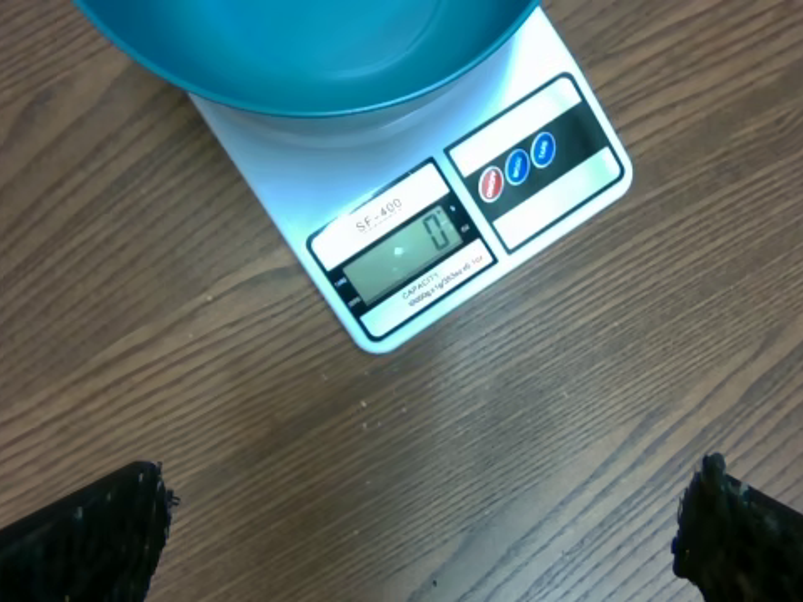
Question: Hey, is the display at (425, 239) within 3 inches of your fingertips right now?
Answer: no

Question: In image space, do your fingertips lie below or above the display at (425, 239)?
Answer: The fingertips appear below the display at (425, 239) in the picture.

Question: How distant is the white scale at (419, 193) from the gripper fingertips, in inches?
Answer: That's about 7 inches.

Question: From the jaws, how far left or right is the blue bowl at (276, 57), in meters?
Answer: Best guess: 0.07 meters left.

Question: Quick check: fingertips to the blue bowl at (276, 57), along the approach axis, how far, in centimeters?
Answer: It's 18 centimeters.

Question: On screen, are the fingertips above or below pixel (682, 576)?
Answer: In the camera image, the fingertips are above pixel (682, 576).

